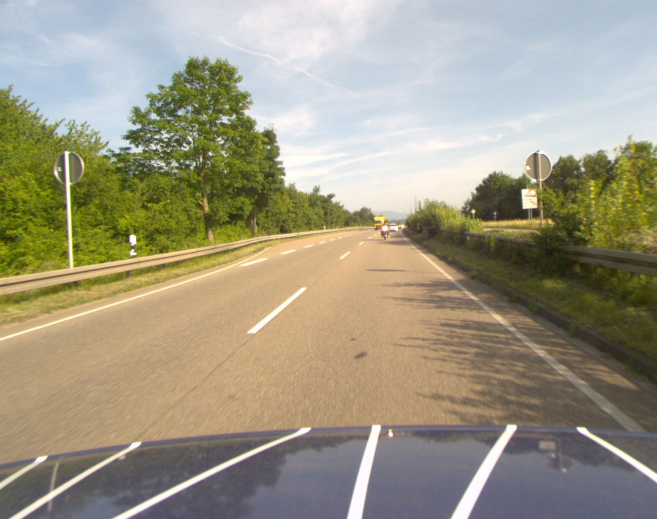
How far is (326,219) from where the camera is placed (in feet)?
250

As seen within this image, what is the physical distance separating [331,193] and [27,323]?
6952 centimetres

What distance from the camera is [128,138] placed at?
21.5 meters

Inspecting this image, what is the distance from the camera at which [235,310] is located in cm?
836

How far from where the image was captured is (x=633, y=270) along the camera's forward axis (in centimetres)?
524

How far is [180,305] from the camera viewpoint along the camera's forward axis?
924 cm

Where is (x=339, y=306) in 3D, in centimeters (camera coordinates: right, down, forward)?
(30, 93, 819)

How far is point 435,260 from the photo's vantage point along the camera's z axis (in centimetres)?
1615

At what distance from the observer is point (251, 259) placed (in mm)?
20425

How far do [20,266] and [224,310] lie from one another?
6982mm

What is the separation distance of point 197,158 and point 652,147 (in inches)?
3045

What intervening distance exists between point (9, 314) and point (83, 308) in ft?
3.78

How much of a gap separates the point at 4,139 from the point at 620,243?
97.7 feet

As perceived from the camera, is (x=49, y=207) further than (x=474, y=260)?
Yes

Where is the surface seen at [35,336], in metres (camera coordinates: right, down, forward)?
(-4.67, 1.21, 7.29)

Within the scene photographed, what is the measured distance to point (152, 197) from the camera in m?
21.6

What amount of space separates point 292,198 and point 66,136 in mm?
26176

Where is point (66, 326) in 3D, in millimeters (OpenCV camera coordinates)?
(-4600, 1151, 7967)

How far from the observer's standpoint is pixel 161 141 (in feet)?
69.6

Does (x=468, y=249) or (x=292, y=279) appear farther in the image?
(x=468, y=249)

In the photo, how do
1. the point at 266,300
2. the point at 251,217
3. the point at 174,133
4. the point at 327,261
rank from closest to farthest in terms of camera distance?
1. the point at 266,300
2. the point at 327,261
3. the point at 174,133
4. the point at 251,217

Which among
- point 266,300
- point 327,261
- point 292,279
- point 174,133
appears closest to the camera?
point 266,300

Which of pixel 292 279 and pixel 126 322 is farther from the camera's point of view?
pixel 292 279
